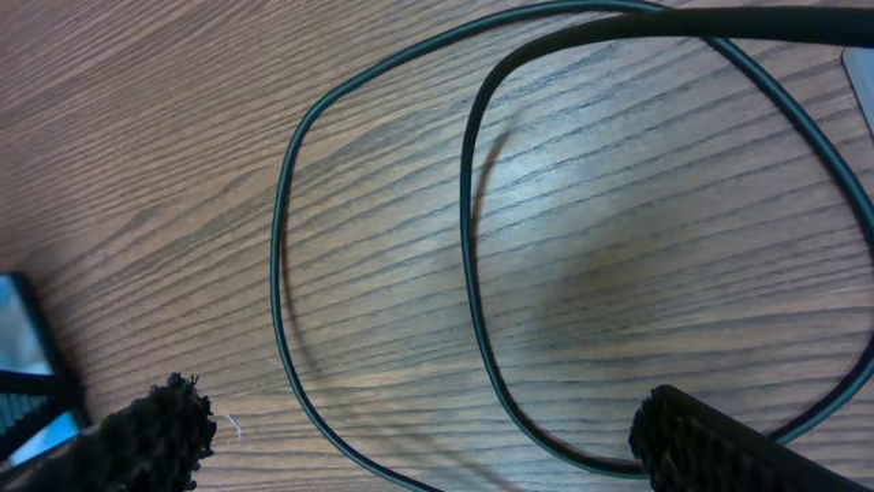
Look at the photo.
Operator: Along the line the hand is pointing, how far ahead of the fingertips does the phone at (29, 347) lie?
Robot: About 162 mm
Operator: Is the phone at (29, 347) sitting left or right of the fingertips?
Robot: Left
